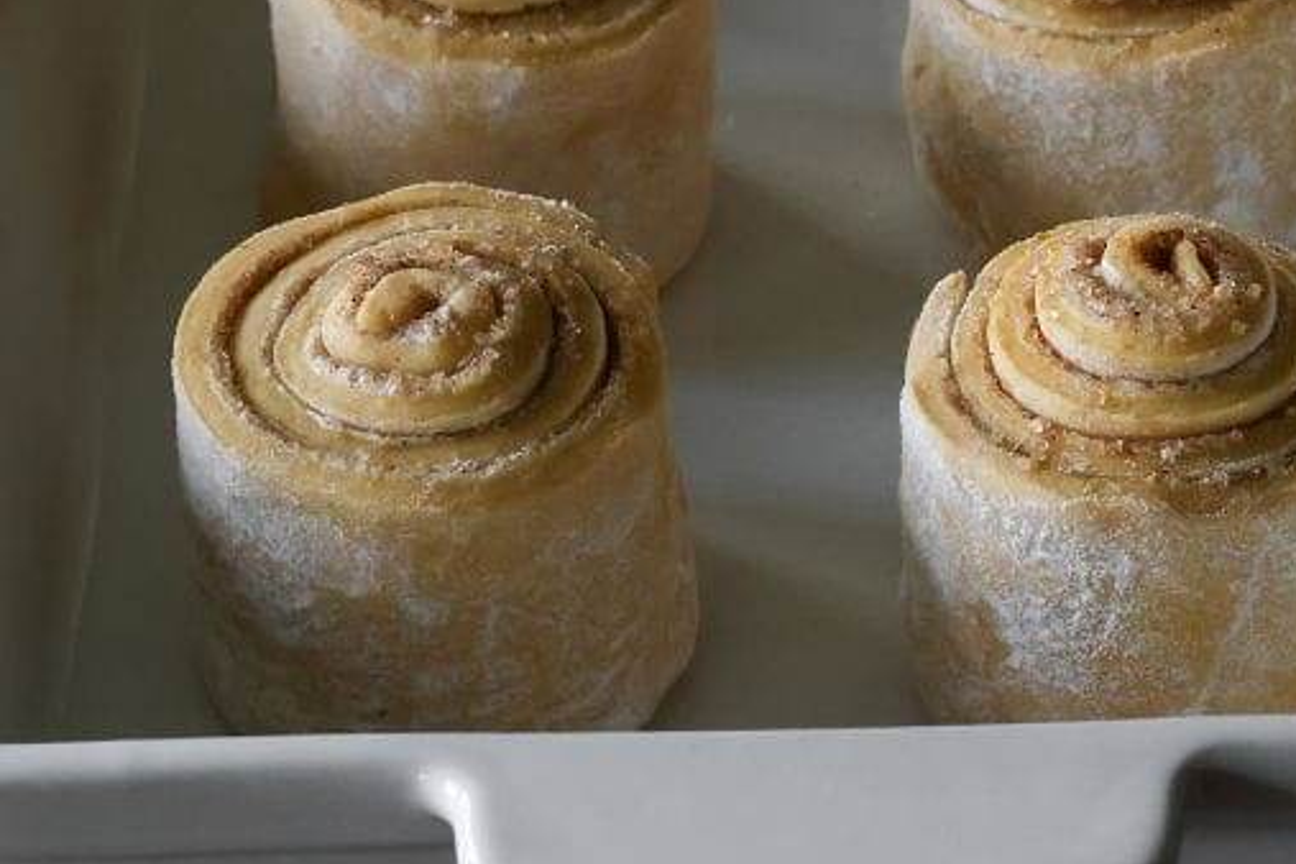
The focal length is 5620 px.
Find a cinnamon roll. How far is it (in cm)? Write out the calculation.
Position in the image: (430, 471)
Edge pixels: (351, 205), (509, 727)
Size in the image = sqrt((509 - 351)^2 + (727 - 205)^2) = 545 px
Actual size ≈ 7.1 cm
Distance from the camera = focal length * actual size / size in the image = 5620 * 7.1 / 545 = 73.2 cm
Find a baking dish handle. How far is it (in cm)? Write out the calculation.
Position in the image: (814, 834)
Edge pixels: (458, 839), (1177, 824)
Size in the image = sqrt((1177 - 458)^2 + (839 - 824)^2) = 719 px
Actual size ≈ 8.2 cm
Distance from the camera = focal length * actual size / size in the image = 5620 * 8.2 / 719 = 64.1 cm
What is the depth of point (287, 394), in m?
0.73
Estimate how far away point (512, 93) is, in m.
0.80
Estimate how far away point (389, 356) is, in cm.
72.2
